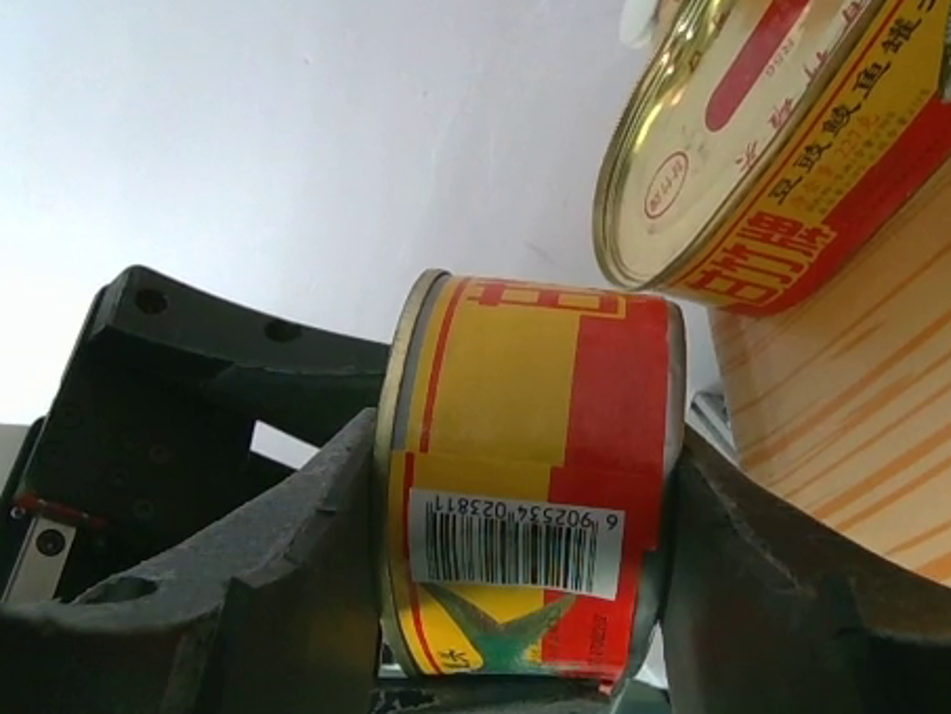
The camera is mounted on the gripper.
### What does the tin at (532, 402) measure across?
About 4.2 centimetres across.

